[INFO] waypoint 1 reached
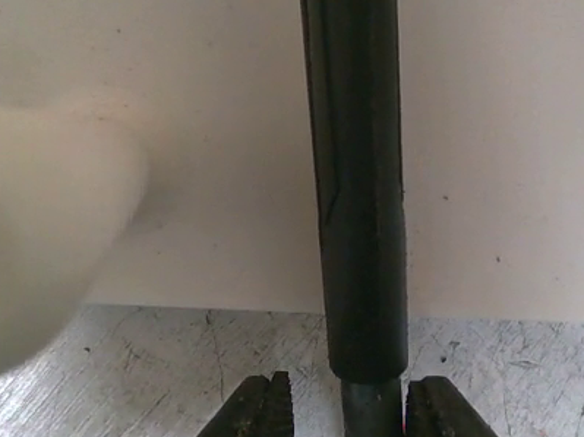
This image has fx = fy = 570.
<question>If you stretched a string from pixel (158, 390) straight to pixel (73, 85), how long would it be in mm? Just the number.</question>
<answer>54</answer>
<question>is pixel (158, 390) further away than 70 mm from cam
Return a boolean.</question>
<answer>True</answer>
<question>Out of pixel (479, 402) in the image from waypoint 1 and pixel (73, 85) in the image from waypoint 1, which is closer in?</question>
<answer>pixel (73, 85) in the image from waypoint 1</answer>
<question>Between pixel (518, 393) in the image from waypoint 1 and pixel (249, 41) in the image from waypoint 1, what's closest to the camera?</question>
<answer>pixel (249, 41) in the image from waypoint 1</answer>
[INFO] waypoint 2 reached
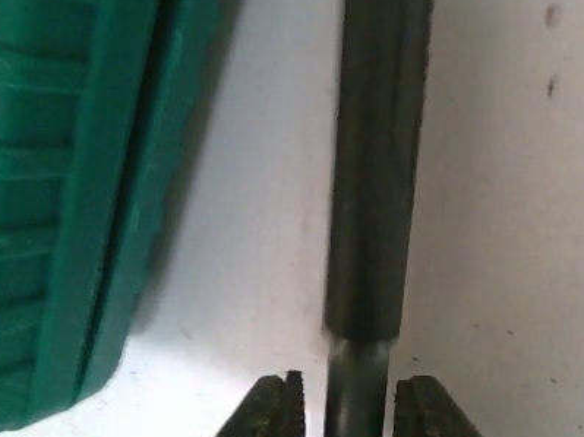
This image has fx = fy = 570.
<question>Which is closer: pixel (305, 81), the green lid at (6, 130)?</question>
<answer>green lid at (6, 130)</answer>
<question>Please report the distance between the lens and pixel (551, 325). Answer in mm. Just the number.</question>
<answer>87</answer>
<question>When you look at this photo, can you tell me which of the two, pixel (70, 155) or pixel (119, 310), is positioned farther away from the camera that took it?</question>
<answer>pixel (119, 310)</answer>
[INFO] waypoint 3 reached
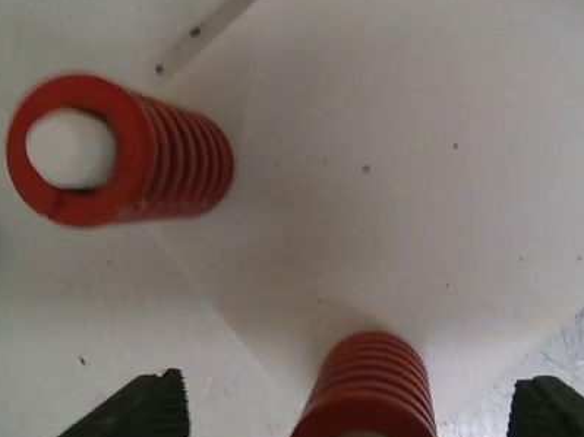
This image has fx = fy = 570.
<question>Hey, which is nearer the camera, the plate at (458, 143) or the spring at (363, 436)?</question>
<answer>spring</answer>
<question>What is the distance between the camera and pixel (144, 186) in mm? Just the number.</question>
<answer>111</answer>
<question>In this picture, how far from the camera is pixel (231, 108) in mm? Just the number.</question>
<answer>160</answer>
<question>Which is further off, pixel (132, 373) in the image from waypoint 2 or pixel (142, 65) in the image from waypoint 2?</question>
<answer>pixel (132, 373) in the image from waypoint 2</answer>
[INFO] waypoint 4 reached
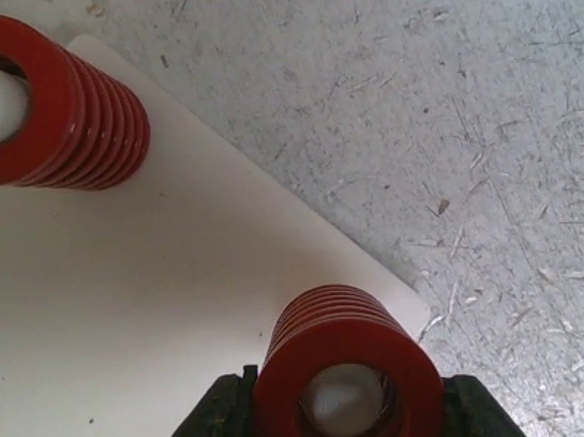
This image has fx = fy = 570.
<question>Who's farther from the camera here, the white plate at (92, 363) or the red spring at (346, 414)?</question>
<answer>white plate</answer>
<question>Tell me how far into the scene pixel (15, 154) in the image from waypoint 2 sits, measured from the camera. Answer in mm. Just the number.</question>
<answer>84</answer>
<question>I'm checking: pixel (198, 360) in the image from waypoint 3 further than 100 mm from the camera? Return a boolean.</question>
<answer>True</answer>
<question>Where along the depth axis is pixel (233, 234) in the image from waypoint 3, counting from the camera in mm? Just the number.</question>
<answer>164</answer>
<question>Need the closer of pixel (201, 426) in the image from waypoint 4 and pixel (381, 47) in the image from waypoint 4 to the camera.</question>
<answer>pixel (201, 426) in the image from waypoint 4</answer>
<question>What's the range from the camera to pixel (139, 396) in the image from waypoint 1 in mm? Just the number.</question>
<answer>103</answer>
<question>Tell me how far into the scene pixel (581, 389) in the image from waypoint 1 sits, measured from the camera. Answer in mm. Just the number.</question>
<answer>119</answer>
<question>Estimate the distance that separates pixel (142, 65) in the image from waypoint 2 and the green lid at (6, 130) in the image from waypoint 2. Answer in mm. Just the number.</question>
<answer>22</answer>
